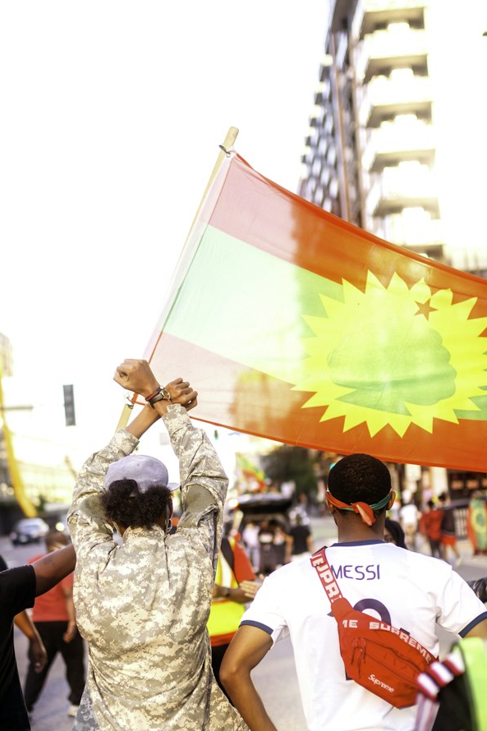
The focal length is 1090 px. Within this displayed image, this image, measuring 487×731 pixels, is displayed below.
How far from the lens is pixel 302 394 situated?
5175 mm

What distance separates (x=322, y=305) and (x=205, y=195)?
2.65 ft

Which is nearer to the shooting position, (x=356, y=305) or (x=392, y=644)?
(x=392, y=644)

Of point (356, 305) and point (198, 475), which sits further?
point (356, 305)

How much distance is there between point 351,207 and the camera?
6818cm

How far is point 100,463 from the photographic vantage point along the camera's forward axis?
358 centimetres

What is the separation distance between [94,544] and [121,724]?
0.56m

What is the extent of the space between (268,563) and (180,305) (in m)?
18.0

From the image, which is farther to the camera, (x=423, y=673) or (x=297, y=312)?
(x=297, y=312)

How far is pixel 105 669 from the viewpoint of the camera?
3.31 meters

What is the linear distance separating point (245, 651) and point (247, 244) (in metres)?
2.66

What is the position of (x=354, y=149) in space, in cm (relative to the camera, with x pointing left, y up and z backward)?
(-654, 1274, -6668)

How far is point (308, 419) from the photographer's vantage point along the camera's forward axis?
5105 millimetres

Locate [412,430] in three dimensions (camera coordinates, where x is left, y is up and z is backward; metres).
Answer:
(-0.79, -0.31, -5.13)

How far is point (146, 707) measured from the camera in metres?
3.25

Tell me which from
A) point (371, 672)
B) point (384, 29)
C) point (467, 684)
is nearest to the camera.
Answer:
point (467, 684)

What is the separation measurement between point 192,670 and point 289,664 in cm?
997

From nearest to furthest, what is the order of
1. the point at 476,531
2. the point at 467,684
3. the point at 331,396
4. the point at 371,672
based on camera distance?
the point at 467,684, the point at 371,672, the point at 331,396, the point at 476,531

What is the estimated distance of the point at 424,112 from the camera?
55184mm

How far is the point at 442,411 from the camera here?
519cm

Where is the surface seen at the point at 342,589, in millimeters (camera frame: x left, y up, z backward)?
(-294, -667, -3238)

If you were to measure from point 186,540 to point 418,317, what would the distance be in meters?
2.33

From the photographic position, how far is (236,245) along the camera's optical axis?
542 cm
